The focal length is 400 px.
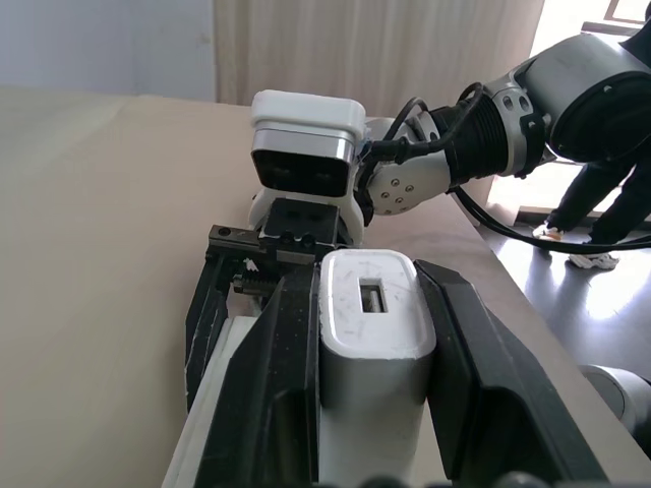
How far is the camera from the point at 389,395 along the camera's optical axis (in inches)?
2.96

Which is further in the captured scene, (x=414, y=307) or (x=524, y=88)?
(x=524, y=88)

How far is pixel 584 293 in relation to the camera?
1.356 meters

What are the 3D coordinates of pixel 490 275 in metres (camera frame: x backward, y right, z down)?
(-0.284, 0.117, 0.021)

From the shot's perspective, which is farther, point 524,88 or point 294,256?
point 524,88

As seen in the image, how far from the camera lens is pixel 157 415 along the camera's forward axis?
166mm

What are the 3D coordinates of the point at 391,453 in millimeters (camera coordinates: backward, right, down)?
(-84, 14, 44)

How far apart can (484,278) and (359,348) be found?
0.234m

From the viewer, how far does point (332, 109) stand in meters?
0.162

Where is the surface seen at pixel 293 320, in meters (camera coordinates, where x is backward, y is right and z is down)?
(-0.071, -0.006, 0.013)

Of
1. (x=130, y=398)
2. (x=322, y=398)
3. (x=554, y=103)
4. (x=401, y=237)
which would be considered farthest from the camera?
(x=401, y=237)

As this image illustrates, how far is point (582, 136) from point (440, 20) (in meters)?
1.446

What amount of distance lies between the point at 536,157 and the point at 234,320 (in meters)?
0.231

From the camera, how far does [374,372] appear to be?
0.237ft

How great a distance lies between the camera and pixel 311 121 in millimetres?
162

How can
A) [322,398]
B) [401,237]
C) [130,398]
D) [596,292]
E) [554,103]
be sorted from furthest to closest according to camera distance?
[596,292] → [401,237] → [554,103] → [130,398] → [322,398]

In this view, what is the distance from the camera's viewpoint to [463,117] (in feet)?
0.819

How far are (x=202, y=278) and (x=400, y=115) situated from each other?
167mm

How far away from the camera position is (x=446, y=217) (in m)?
0.355

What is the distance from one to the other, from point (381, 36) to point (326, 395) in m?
1.588

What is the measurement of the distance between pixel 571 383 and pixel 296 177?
0.175 metres

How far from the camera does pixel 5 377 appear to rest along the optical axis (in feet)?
0.573

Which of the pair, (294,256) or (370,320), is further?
(294,256)
